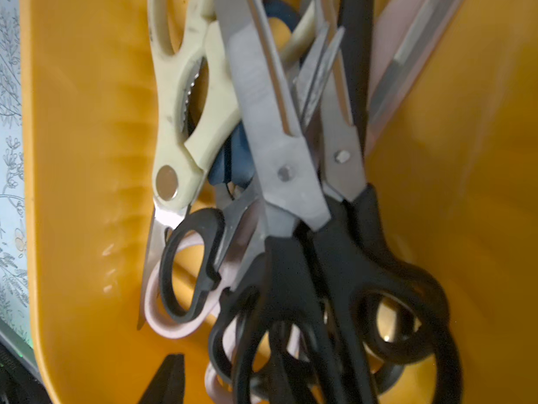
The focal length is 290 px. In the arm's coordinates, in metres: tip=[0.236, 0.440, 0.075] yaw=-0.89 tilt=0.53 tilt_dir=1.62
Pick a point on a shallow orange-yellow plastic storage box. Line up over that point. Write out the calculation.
Shallow orange-yellow plastic storage box: pixel (507, 162)
Spot straight below the gripper: (275, 295)
Error right in the picture ≈ 0.076 m
Error up in the picture ≈ 0.062 m
Picture right, in the arm's axes = (cos(yaw), sin(yaw)) = (cos(-0.89), sin(-0.89)) = (0.629, -0.777)
Picture up, in the arm's axes = (-sin(yaw), cos(yaw)) = (0.777, 0.629)
Move = error right × picture right + error up × picture up = 0.076 × (0.629, -0.777) + 0.062 × (0.777, 0.629) = (0.096, -0.020) m
Goal = tip + move = (0.236, 0.440) + (0.096, -0.020) = (0.332, 0.420) m
Distance to move = √(0.096² + (-0.020)²) = 0.098 m
Lined up before moving (within 0.02 m)? 0.098 ≥ 0.02, so no
